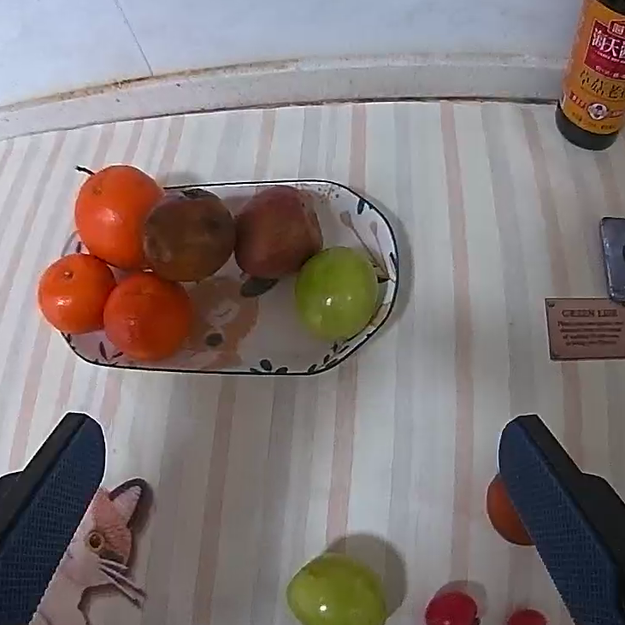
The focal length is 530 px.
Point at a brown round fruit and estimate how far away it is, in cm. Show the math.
Location: (186, 231)
Edge pixels: (188, 189), (188, 281)
Span in pixels = 281 - 189 = 92 px
Physical span ~ 6.2 cm
Distance = focal length * physical span / span in pixels = 530 * 6.2 / 92 = 35.7 cm
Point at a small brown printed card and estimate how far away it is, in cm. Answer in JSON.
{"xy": [586, 327], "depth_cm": 35.5}
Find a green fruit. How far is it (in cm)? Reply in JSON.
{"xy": [334, 593], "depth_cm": 26.3}
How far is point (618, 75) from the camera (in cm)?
34.1
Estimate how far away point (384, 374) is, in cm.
36.6
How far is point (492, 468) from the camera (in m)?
0.322
